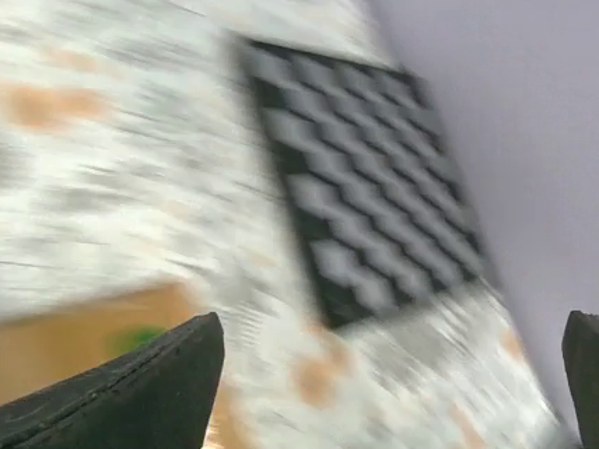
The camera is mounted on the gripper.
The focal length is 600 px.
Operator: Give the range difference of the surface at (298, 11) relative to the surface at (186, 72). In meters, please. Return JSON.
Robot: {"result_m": 0.154}
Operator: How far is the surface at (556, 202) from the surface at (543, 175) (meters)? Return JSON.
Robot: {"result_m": 0.039}
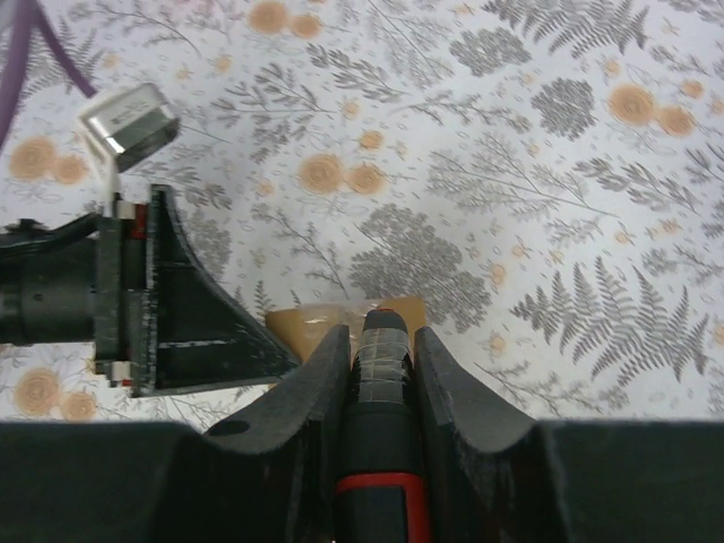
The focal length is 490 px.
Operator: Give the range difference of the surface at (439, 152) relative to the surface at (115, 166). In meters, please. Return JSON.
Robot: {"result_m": 0.181}
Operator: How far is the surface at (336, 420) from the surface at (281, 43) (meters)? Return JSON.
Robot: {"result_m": 0.461}
